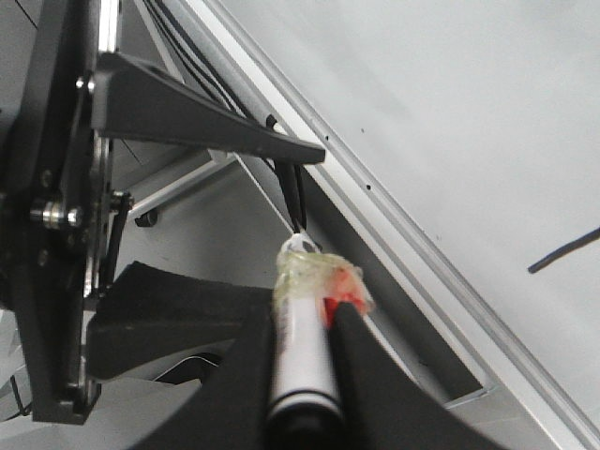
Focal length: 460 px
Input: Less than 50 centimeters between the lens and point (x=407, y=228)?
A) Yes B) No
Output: A)
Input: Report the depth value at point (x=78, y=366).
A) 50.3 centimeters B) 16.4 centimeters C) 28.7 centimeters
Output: B)
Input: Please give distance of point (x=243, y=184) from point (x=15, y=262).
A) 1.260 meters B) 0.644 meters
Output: A)
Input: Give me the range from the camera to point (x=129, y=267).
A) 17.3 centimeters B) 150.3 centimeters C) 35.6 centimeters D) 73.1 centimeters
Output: A)
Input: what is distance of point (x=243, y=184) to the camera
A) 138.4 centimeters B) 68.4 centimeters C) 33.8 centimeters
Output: A)
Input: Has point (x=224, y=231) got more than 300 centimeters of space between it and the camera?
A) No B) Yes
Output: A)
